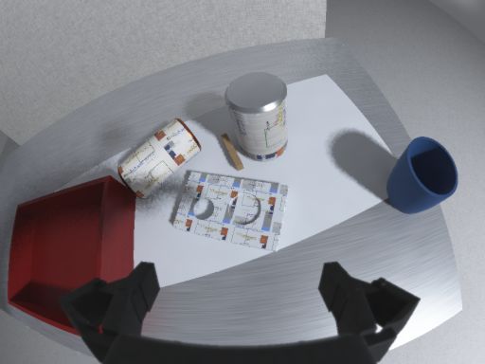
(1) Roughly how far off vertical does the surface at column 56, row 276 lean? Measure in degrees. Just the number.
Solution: 90
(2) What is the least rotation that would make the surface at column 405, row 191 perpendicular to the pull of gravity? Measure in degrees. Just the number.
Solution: 88
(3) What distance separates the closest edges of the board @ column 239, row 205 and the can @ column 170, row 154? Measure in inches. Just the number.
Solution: 0.6
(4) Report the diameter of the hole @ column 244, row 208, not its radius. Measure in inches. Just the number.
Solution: 1.7
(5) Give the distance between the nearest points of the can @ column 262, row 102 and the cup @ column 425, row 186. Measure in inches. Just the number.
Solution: 6.1
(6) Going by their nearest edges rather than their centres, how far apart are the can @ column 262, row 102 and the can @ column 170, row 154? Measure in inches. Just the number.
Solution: 2.2
